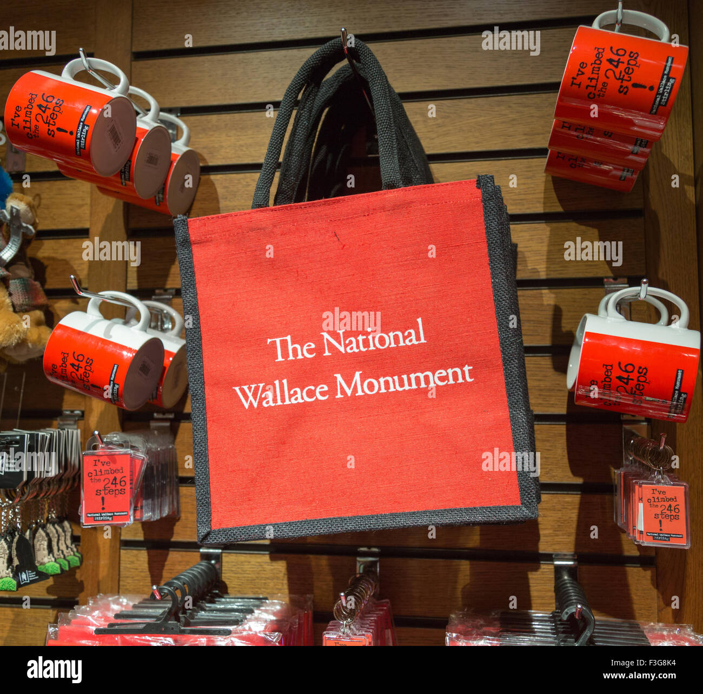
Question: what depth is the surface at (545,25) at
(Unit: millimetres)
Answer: About 870 millimetres

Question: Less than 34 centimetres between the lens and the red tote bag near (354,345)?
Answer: No

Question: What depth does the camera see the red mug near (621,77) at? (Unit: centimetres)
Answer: About 73.0 centimetres

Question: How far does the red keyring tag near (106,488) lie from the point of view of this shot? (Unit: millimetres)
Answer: About 791 millimetres

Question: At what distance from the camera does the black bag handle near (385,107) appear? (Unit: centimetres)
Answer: About 73.9 centimetres

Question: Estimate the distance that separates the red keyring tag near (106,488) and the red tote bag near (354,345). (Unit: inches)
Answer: About 10.3 inches

